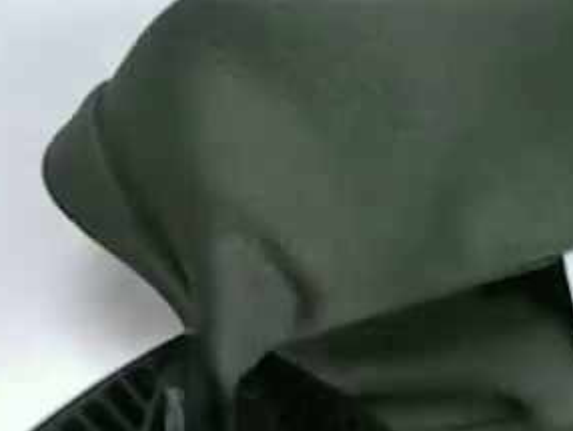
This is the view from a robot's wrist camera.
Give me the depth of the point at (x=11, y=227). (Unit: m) Somewhere near 0.22 m.
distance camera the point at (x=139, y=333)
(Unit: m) Around 0.22 m.
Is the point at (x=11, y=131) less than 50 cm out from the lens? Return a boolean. True
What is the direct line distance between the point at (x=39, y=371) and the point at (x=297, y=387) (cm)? Around 12 cm.
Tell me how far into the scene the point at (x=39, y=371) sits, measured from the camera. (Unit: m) The depth is 0.22 m.
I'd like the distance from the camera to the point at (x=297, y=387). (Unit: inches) 5 in or so.
